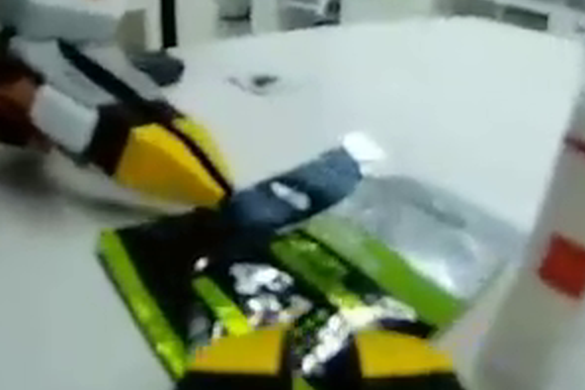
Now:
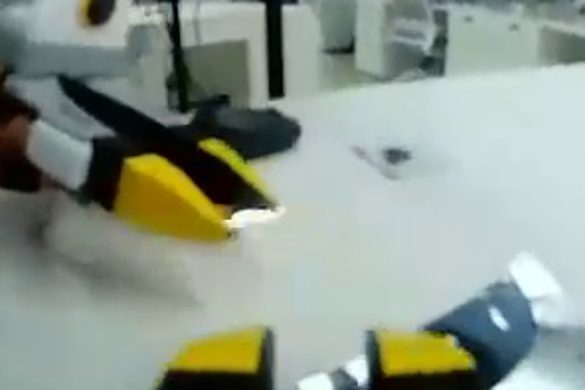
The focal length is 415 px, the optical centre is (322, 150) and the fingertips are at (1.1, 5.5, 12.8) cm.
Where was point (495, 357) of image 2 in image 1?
[324, 194]
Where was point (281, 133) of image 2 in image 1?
[168, 70]
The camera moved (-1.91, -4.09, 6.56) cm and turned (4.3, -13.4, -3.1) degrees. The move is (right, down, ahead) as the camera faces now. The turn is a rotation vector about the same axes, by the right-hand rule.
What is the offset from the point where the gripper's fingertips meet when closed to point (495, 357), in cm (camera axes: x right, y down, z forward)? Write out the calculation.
In image 1: (324, 194)
Lens distortion: too large to triangulate
Depth: about 13.6 cm
Right of the camera: about 6.7 cm
Down from the camera: about 8.0 cm
Offset = (right, down, depth) - fingertips = (6.7, 8.0, 13.6) - (1.1, 5.5, 12.8) = (5.6, 2.5, 0.8) cm
Between the fingers? no
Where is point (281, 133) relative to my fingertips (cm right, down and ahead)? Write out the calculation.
In image 1: (168, 70)
Lens distortion: too large to triangulate
Depth: about 32.4 cm
Right of the camera = (x - centre x) * depth / focal length = (281 - 322) * 32.4 / 415 = -3.2 cm
Down from the camera = (y - centre y) * depth / focal length = (133 - 150) * 32.4 / 415 = -1.3 cm
Offset = (right, down, depth) - fingertips = (-3.2, -1.3, 32.4) - (1.1, 5.5, 12.8) = (-4.3, -6.8, 19.6) cm
Between the fingers? no
